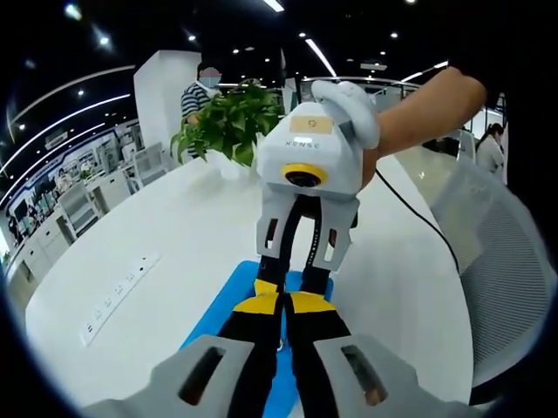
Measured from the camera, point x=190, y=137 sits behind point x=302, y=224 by 10.4 cm.
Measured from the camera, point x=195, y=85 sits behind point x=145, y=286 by 80.8 cm.
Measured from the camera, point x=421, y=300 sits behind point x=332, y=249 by 3.5 cm.
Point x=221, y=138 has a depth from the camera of 49.1 cm.
